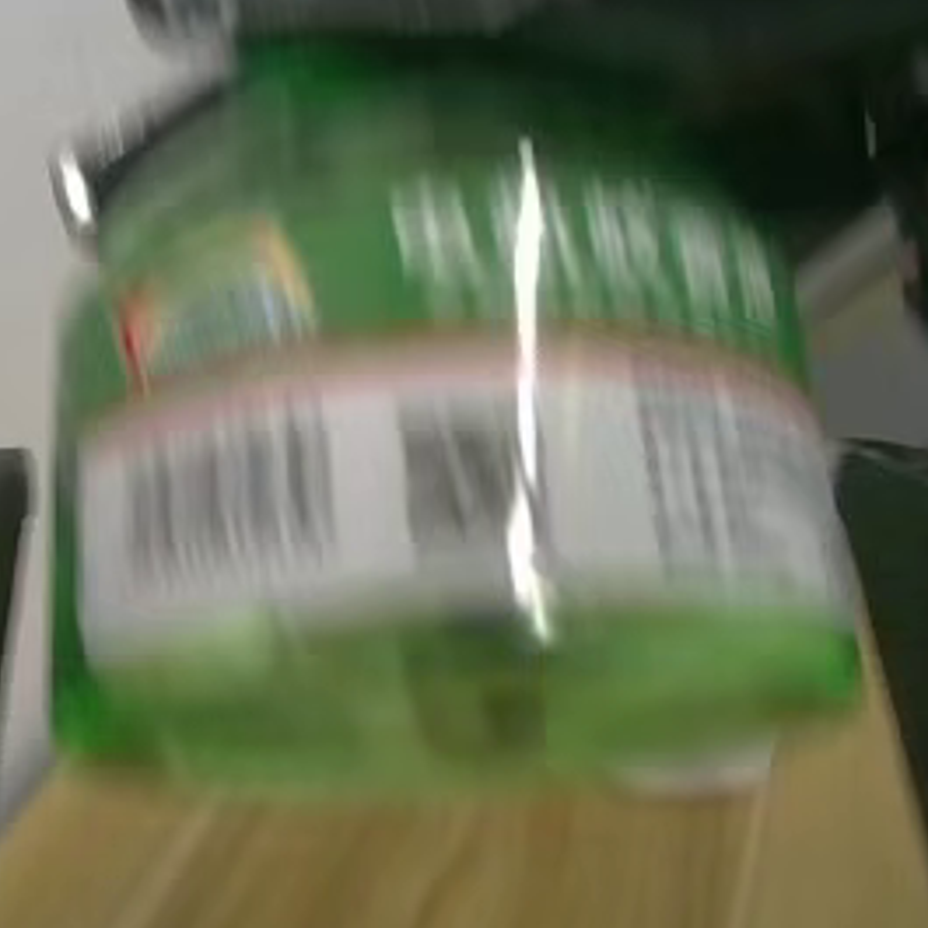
> Does the green bottle surpass 100 mm in width? True or false?
False
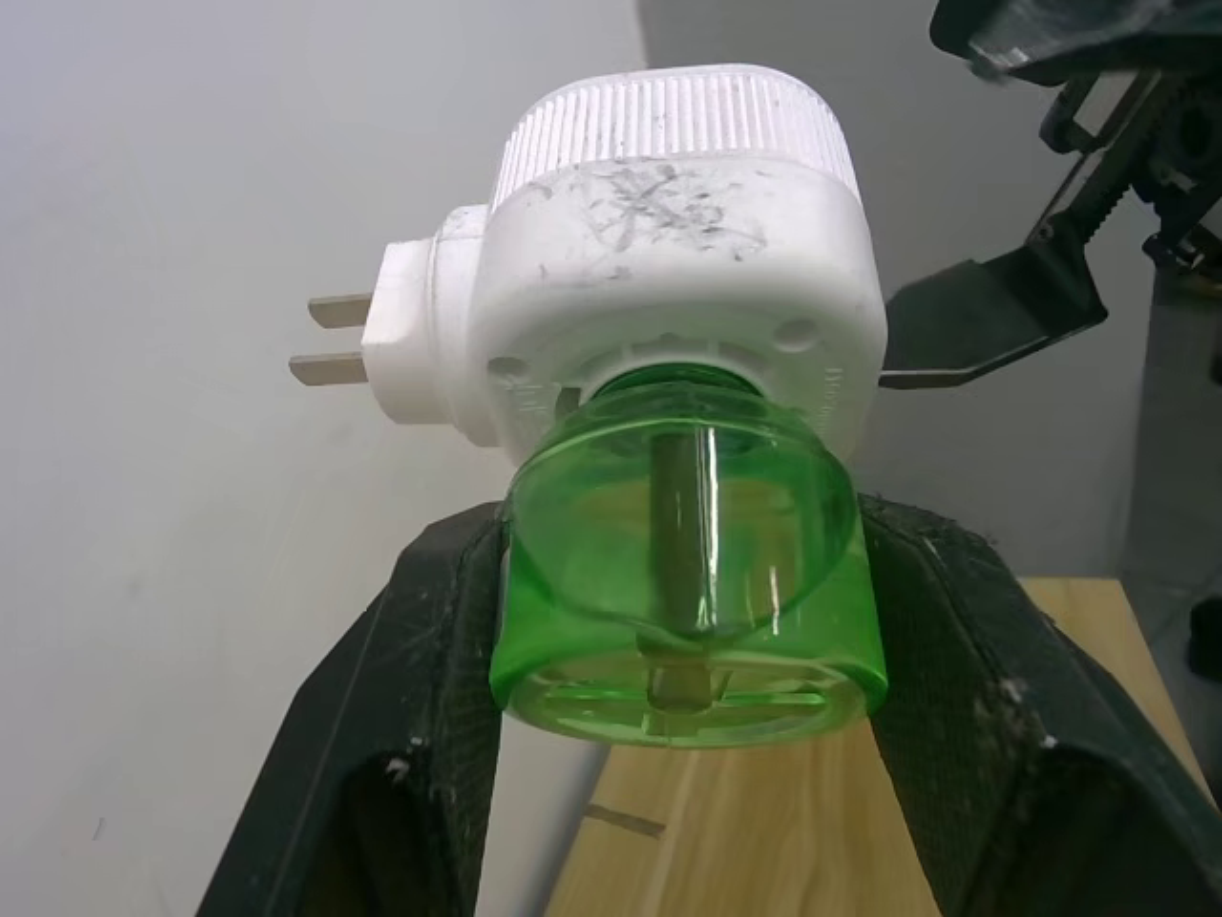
> Does the green liquid bottle surpass 78 mm in width? True or false?
False
